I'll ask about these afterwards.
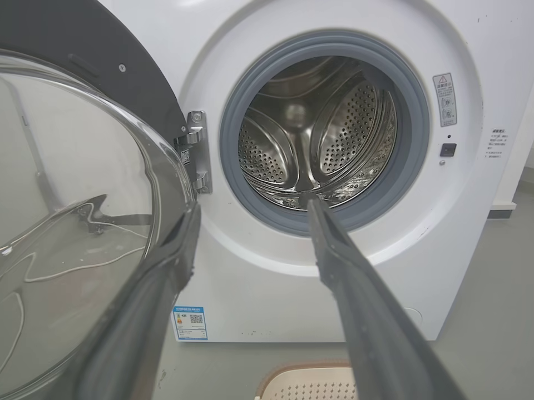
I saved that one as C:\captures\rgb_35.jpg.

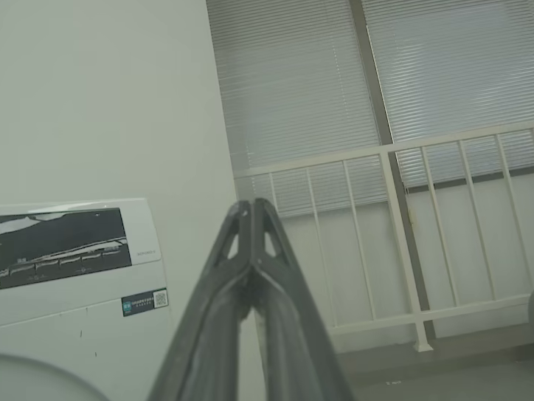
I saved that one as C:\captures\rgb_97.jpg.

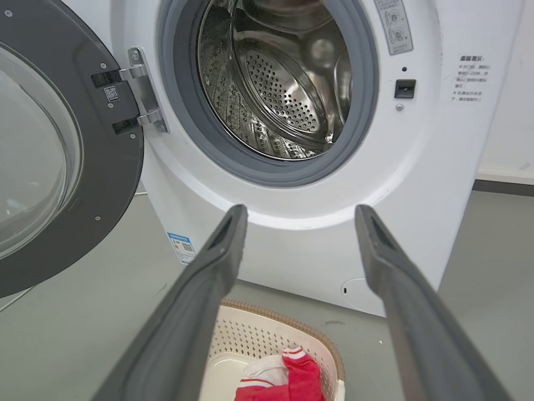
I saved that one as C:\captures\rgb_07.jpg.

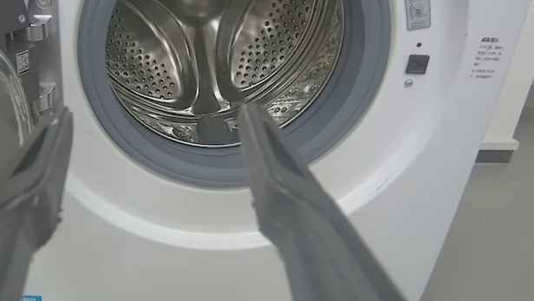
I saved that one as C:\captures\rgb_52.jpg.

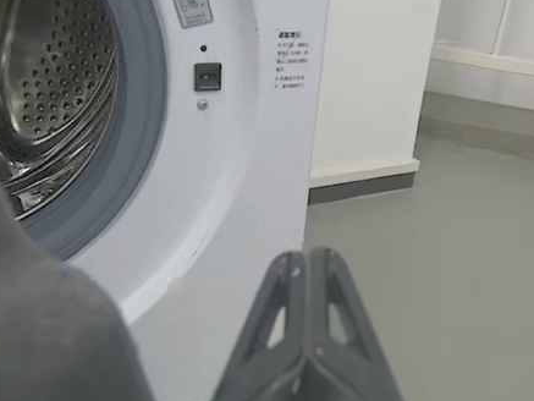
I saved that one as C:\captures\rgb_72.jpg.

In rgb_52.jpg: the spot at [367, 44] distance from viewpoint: 19.5 inches
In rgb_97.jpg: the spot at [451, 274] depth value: 64.9 inches
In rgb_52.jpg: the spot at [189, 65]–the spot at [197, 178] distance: 14.9 inches
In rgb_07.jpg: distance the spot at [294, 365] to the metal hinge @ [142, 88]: 20.9 inches
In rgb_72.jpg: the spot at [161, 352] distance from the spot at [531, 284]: 31.5 inches
